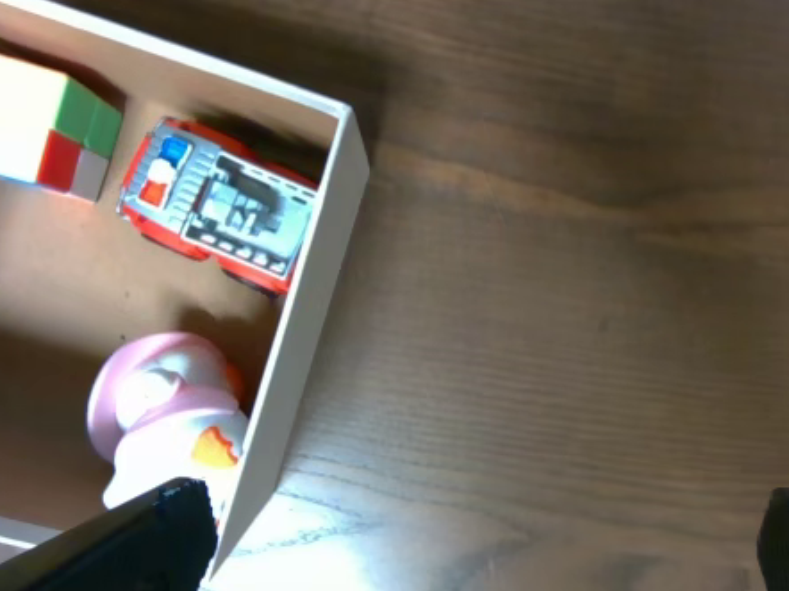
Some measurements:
The approach depth from the fingertips to the multicoloured plastic cube at (x=16, y=124) is about 18.2 cm.
To point right at the multicoloured plastic cube at (x=16, y=124), I need to shift 19.7 cm to the left and 4.5 cm up.
